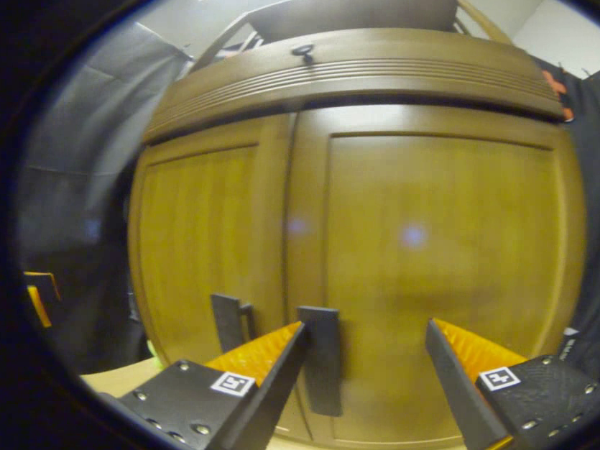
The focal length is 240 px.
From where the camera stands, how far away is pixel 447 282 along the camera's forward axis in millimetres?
138

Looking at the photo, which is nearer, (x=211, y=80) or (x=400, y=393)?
(x=400, y=393)

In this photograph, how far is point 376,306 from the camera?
0.16m

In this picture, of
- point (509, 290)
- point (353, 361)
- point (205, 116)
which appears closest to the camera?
point (509, 290)

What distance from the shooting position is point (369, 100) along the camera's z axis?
0.555 ft

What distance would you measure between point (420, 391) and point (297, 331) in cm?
13.6

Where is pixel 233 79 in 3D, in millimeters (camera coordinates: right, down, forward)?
(-98, -196, 221)

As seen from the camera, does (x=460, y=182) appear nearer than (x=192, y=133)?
Yes

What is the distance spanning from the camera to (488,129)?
0.12 metres

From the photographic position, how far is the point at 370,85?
15.9 cm

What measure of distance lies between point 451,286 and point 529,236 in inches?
3.28

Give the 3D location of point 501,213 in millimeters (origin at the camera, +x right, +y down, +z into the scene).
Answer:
(150, -11, 124)

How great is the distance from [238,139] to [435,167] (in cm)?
18.6

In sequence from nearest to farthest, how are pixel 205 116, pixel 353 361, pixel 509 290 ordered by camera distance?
pixel 509 290 → pixel 353 361 → pixel 205 116

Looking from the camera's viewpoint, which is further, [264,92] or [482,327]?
[264,92]

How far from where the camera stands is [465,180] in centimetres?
13.6

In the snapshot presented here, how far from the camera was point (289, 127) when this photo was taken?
19.3cm

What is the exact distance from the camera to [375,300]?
15.7cm

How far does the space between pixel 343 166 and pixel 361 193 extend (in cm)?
2.9

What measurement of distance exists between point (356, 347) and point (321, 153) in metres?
0.18

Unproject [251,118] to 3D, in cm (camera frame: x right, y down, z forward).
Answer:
(-5.9, -12.5, 21.7)

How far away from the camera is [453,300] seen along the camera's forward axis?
135 mm

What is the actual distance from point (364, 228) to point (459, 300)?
0.10 m
